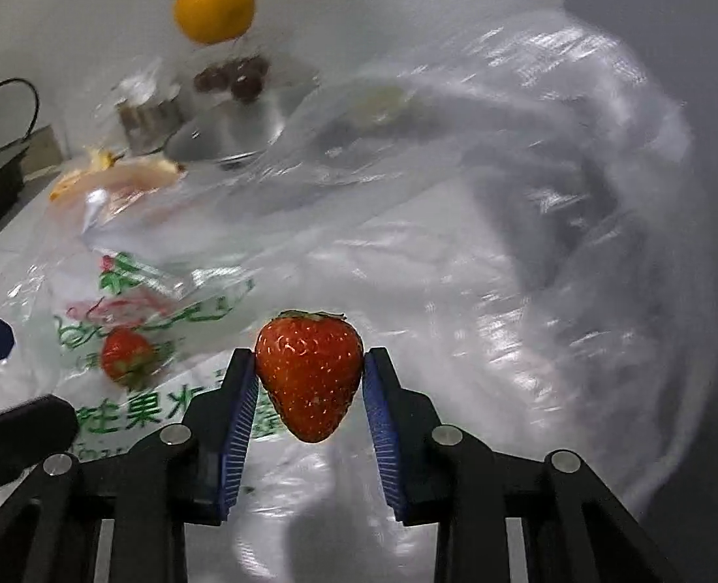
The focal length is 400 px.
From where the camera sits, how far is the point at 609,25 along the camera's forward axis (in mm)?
236

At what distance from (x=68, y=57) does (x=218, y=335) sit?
1.975ft

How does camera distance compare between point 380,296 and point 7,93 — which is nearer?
point 380,296

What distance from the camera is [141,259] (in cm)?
16.5

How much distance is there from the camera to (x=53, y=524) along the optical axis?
0.149ft

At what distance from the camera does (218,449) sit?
7.6 centimetres

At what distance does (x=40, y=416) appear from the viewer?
0.261 ft

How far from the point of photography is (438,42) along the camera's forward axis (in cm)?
49.6

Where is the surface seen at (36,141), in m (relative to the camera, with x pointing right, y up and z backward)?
(-0.574, 0.259, -0.511)

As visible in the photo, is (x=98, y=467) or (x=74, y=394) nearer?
(x=98, y=467)

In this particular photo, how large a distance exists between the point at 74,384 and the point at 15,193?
1.612 feet

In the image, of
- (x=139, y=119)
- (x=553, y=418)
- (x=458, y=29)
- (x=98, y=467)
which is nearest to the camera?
(x=98, y=467)

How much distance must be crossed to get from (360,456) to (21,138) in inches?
31.53

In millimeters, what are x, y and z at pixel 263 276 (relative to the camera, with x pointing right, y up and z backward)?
(-45, 7, -184)

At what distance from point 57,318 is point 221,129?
23.1cm

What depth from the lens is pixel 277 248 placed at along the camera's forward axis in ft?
0.557

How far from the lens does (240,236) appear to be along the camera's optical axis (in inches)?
6.39

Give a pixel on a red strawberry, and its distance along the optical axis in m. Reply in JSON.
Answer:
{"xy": [309, 375], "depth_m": 0.111}

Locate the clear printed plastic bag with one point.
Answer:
(446, 245)
